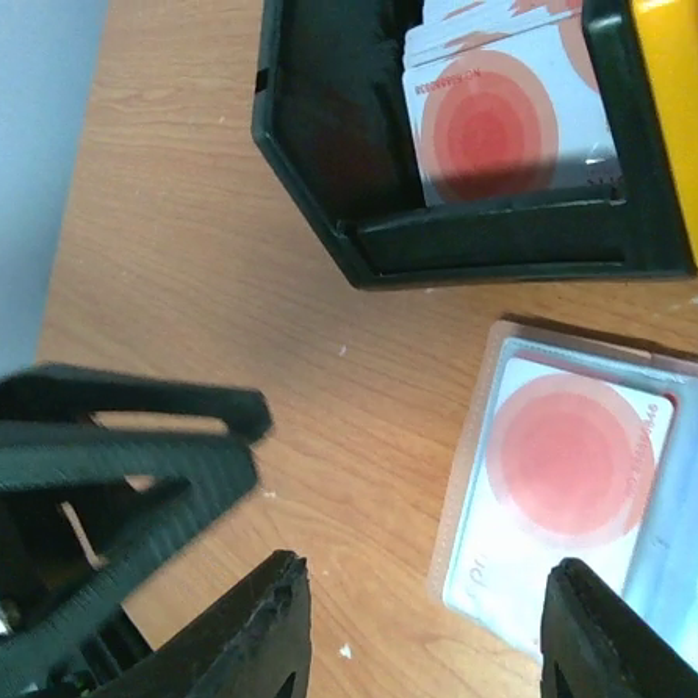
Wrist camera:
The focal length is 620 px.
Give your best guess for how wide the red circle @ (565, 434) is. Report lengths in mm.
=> 53 mm
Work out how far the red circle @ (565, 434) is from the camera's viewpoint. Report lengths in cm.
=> 18.4 cm
